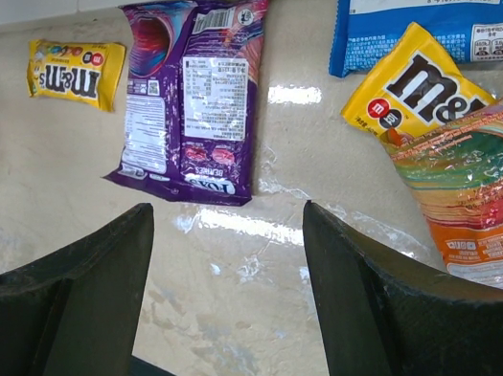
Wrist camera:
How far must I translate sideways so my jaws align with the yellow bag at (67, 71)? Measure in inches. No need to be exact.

Roughly 6 inches left for the yellow bag at (67, 71).

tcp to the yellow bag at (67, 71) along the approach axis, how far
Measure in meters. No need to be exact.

0.22 meters along the approach axis.

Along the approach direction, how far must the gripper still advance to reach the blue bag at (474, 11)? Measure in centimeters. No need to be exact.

Estimated 10 centimeters.

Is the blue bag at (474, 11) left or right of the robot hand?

Right, judging by the image.

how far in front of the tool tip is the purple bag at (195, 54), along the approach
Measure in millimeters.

157 millimeters more.

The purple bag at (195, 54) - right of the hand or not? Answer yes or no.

no

